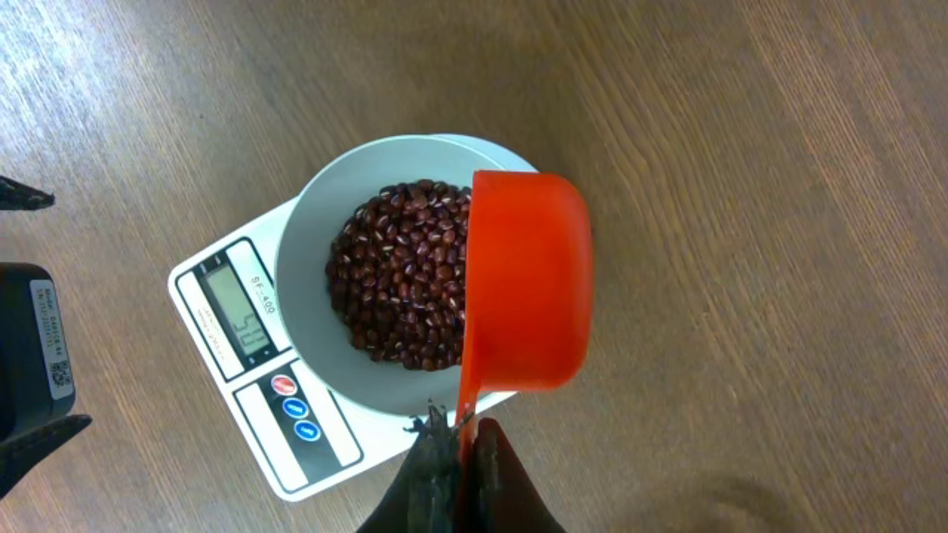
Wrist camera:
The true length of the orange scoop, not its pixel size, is 0.047 meters.
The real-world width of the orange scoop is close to 0.026 meters.
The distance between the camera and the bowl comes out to 0.220 meters.
